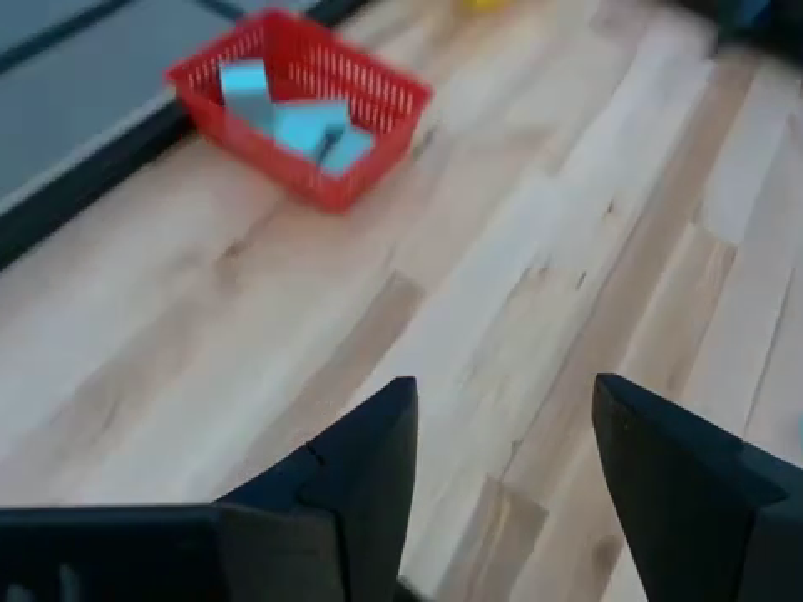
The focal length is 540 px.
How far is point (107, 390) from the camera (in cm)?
30.6
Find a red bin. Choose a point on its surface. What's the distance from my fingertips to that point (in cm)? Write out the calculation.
Where the fingertips would meet: at (505, 401), depth ≈ 11.0 cm
Red bin: at (318, 69), depth ≈ 42.1 cm
Forward = object depth − fingertip depth = 42.1 − 11.0 = 31.1 cm
Right of the fingertips ≈ -11.7 cm
Down from the fingertips ≈ -20.4 cm
Straight-line distance = √(forward² + right² + down²) = √(31.1² + (-11.7)² + (-20.4)²) = 39.0 cm
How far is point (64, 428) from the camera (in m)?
0.292
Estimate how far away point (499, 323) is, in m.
0.363
